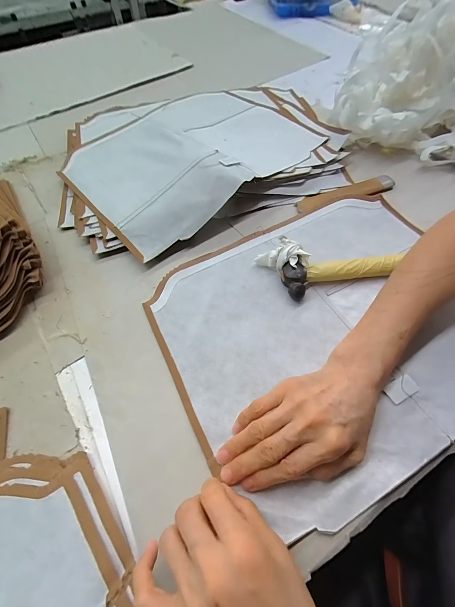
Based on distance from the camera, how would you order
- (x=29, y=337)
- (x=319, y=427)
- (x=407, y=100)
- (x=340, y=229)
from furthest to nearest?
(x=407, y=100)
(x=340, y=229)
(x=29, y=337)
(x=319, y=427)

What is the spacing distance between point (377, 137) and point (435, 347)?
0.39m

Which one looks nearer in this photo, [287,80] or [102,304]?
[102,304]

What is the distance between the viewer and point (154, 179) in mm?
437

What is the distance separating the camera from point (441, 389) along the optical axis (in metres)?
0.28

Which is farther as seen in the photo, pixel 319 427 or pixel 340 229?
pixel 340 229

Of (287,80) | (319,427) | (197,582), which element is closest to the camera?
(197,582)

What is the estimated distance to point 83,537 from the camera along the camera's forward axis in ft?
0.72

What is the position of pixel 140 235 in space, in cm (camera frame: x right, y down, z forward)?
(-12.4, -9.6, 38.8)

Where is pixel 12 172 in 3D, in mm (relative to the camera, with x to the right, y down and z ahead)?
(-396, -241, 502)

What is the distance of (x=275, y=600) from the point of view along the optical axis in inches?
6.14

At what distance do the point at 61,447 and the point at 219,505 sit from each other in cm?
17.3

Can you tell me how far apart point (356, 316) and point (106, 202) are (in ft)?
1.29

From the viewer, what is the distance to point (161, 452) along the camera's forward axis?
26.3 cm

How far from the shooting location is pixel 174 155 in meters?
0.45

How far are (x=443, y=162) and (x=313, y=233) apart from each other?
293 mm

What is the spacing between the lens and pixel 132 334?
32.6 cm

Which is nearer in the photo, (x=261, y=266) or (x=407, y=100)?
(x=261, y=266)

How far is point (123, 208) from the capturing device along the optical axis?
0.41 meters

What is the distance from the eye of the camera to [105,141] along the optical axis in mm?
525

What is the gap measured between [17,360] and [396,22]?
3.148 feet

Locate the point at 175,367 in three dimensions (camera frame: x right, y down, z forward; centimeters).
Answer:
(-5.7, 7.1, 30.3)

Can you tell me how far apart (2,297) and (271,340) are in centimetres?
32.7
